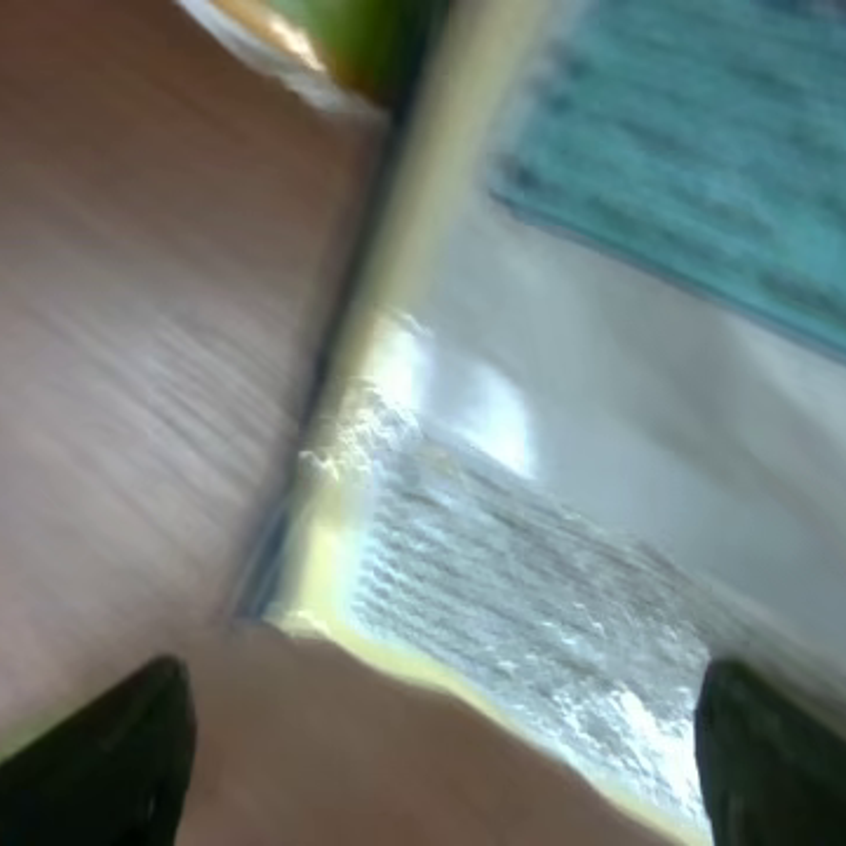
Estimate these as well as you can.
Should the end effector go left or right so it's aligned with the flat packet at (757, 447)?
=> Right, no doubt.
In the camera's picture, would you move the gripper up or down to point at the flat packet at (757, 447)?
=> In the picture, up.
